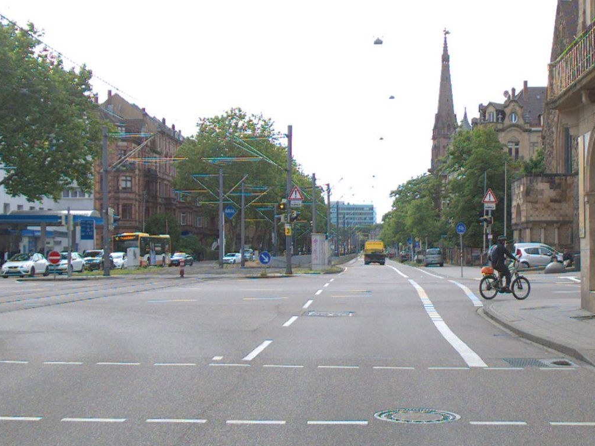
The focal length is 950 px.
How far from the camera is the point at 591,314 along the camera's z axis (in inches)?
778

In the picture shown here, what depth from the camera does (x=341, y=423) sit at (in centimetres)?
804

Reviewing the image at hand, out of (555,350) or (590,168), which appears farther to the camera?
(590,168)

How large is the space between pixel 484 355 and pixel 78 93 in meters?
71.7

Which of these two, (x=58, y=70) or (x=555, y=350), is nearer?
(x=555, y=350)

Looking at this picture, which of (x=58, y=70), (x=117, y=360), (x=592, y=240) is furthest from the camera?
(x=58, y=70)

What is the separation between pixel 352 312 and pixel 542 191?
50.6 meters

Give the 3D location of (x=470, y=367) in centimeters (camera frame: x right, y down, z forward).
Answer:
(220, 177, 1196)

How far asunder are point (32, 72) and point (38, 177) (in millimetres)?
8788

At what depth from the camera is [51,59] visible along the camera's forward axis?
76.3 metres

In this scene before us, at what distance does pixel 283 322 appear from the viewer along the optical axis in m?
19.5

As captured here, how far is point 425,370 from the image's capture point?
11.7 m

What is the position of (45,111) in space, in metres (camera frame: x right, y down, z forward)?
(-19.29, -8.13, 75.60)

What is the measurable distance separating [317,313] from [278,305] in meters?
3.10

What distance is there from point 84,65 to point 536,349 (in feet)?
239

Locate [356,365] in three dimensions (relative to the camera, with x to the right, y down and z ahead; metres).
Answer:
(0.75, 1.76, 12.20)

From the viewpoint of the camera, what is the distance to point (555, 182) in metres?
70.7

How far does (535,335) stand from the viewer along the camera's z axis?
1654cm

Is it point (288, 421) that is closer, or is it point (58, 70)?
point (288, 421)

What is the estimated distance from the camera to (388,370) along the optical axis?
11686mm

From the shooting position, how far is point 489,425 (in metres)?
7.84

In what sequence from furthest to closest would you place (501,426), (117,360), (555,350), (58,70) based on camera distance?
(58,70)
(555,350)
(117,360)
(501,426)

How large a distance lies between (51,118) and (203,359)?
71.1 meters
